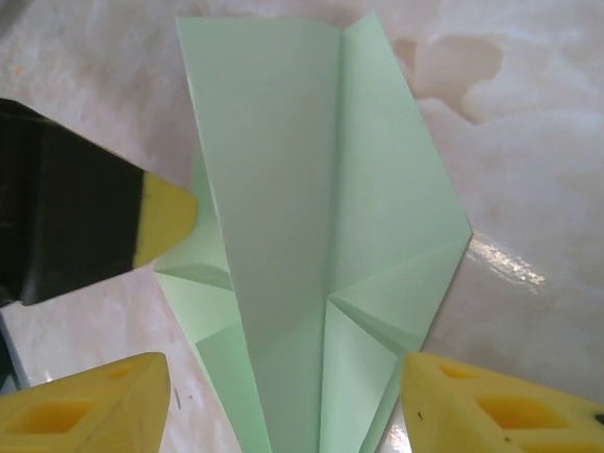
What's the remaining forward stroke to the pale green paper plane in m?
Around 0.053m
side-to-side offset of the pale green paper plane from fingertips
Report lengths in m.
Right: 0.009m
